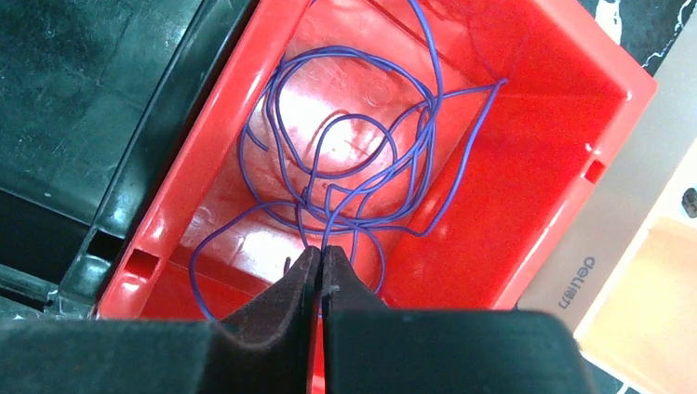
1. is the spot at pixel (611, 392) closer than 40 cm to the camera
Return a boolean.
True
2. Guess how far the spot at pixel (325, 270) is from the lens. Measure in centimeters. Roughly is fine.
12 cm
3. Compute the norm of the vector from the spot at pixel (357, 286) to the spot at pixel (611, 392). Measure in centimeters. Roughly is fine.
29 cm
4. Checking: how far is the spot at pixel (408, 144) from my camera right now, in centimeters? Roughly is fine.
19 cm
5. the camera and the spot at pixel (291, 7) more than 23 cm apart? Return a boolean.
False
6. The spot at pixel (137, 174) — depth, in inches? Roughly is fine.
4 in
